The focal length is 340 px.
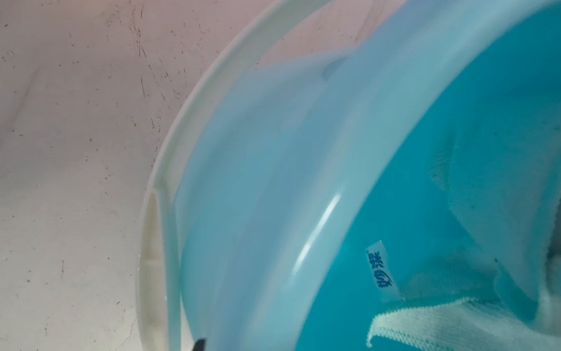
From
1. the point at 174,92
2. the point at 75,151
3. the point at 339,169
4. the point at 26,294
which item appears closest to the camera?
the point at 339,169

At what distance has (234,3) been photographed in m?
0.361

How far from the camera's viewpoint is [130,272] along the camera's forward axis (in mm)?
272

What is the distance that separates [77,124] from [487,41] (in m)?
0.291

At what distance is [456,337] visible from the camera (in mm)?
197

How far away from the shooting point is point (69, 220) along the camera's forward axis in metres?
0.256

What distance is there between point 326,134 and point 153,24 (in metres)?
0.312

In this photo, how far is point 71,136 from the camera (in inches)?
10.47

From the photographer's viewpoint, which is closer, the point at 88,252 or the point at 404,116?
the point at 404,116

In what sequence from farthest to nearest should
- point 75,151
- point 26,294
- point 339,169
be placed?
point 75,151, point 26,294, point 339,169

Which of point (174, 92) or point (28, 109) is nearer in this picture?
point (28, 109)

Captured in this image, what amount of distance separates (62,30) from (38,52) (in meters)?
0.028

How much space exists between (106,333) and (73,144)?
0.474 feet

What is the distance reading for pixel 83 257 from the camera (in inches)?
10.13

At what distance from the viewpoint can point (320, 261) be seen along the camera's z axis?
62 mm

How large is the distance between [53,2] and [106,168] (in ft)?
0.476

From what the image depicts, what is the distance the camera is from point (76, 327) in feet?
0.814

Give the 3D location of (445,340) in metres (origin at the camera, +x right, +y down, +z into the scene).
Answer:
(0.087, 0.082, 0.198)

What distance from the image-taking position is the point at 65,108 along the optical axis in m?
0.266

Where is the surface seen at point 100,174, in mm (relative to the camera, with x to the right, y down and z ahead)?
(-152, -1, 272)

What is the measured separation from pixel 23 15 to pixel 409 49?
0.328 m

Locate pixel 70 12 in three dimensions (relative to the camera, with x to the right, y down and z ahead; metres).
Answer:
(-0.186, -0.135, 0.280)
